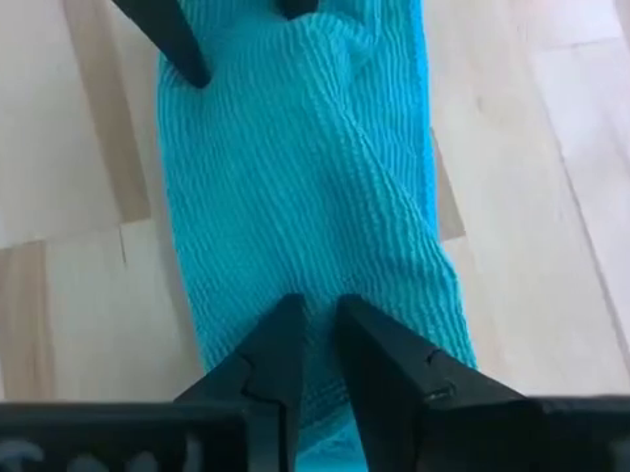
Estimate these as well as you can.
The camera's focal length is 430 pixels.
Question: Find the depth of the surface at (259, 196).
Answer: 12.3 centimeters

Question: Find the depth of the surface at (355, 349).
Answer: 9.0 centimeters

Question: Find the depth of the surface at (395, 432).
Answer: 7.0 centimeters

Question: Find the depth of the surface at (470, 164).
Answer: 13.7 centimeters

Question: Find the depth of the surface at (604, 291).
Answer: 14.2 centimeters

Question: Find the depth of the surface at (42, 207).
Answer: 10.3 centimeters

